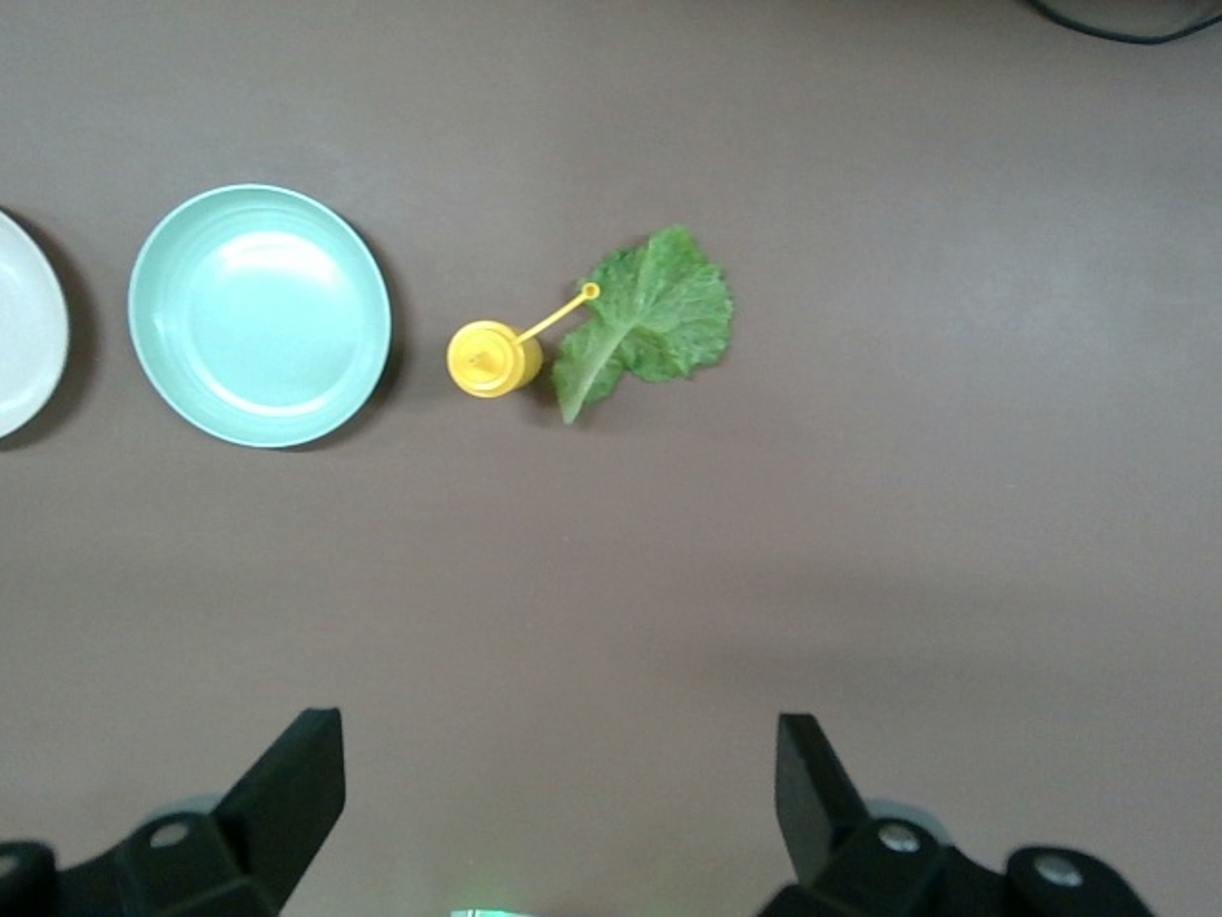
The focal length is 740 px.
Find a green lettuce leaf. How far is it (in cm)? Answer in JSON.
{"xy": [655, 325], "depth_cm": 57.6}
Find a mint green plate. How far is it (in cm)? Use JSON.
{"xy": [256, 297], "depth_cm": 58.2}
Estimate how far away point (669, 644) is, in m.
0.64
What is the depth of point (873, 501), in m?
0.62
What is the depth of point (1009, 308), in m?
0.60
